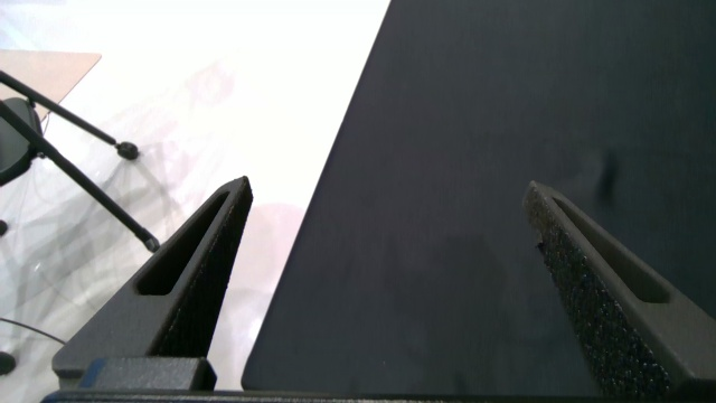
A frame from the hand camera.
depth to pixel (478, 334) = 14.5 in
camera-nearest of pixel (667, 88) and pixel (162, 203) = Pixel (667, 88)
depth at pixel (330, 292) = 16.6 in
pixel (585, 320) depth = 3.6 in
pixel (640, 99) camera range = 18.9 in
